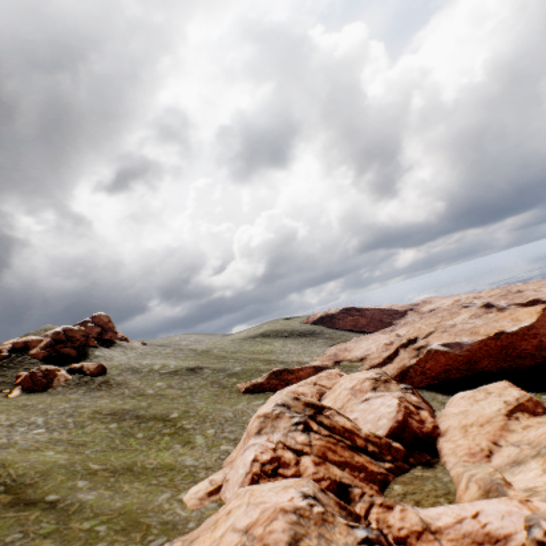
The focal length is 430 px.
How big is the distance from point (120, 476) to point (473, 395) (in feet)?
128

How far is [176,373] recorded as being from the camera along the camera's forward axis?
2726 inches

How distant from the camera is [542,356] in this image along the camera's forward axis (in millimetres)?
65082

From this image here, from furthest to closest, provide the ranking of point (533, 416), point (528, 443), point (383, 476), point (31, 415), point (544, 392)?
1. point (544, 392)
2. point (31, 415)
3. point (533, 416)
4. point (528, 443)
5. point (383, 476)

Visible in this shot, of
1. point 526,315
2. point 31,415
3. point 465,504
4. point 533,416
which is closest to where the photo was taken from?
point 465,504

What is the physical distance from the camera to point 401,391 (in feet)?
154

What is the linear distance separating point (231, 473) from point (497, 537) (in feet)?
63.8

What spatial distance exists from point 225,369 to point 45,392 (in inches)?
1102

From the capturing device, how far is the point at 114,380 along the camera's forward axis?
211 feet

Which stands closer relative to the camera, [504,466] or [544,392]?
[504,466]

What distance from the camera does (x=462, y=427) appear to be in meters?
40.9

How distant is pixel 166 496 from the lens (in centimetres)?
3207

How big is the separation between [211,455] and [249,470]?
11696mm

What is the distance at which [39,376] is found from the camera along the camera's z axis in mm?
62237

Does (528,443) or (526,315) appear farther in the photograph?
(526,315)

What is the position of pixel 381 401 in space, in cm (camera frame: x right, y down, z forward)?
(1136, 1393, 4355)

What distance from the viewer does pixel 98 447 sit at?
41292 mm

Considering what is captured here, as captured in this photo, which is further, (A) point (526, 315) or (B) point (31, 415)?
(A) point (526, 315)

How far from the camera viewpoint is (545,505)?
25725mm

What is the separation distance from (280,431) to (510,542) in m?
17.5

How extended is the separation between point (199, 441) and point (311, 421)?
48.4 ft

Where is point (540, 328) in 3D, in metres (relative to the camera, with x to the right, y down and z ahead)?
(39.43, 8.99, 63.61)

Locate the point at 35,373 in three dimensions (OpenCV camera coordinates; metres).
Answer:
(-36.50, 16.01, 62.51)
